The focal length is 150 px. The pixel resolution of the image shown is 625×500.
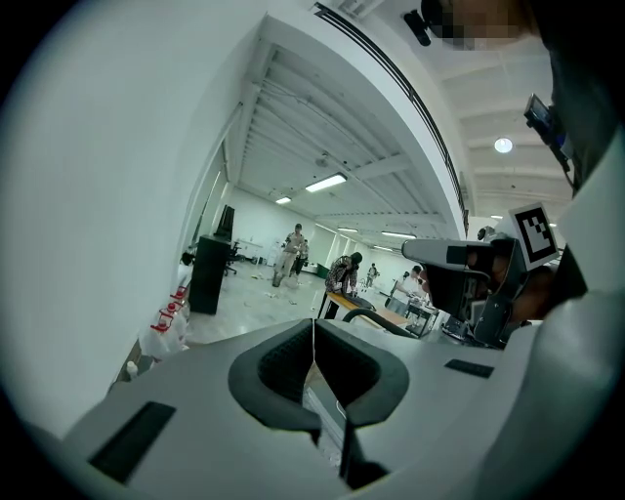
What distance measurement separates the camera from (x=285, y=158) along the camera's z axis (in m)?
2.67

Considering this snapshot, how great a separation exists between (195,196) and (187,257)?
141.6cm

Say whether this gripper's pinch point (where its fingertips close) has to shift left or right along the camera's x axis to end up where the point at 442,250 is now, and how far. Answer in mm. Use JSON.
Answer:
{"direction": "right", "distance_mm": 139}

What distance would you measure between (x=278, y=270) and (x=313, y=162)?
9.278 ft

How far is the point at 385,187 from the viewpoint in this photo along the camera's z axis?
8.431 ft

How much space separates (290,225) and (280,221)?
39.7 cm

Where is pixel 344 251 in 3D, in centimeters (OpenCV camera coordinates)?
(133.8, 6.0, 594.4)

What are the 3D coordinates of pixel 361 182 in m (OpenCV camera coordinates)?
(0.886, -1.198, 2.397)

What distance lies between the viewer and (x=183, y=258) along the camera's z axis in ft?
6.79

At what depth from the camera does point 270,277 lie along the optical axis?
4.60m

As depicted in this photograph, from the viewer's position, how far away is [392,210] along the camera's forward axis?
3.31 m

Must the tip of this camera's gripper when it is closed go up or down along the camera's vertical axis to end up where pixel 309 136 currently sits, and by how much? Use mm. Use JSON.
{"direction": "up", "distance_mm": 1737}

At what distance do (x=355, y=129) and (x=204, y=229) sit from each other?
157.77 inches

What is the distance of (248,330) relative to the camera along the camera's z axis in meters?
1.77

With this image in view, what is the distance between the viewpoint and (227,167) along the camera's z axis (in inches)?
117.08

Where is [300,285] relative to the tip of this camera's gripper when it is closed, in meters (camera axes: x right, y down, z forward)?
(-0.381, 1.145, 4.758)

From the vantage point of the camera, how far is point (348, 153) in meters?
2.01

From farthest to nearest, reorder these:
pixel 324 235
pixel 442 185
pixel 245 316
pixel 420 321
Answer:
pixel 324 235, pixel 420 321, pixel 245 316, pixel 442 185

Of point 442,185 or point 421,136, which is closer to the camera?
point 421,136

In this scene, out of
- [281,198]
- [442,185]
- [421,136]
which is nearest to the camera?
[421,136]

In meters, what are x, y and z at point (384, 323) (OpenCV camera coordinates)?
(0.310, 0.314, 0.554)

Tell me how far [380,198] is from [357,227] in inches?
90.80

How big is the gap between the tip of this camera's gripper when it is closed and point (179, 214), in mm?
1579

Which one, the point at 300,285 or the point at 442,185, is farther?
the point at 300,285

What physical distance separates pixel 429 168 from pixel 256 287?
3.89m

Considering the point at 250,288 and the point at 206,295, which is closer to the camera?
the point at 206,295

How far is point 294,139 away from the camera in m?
2.01
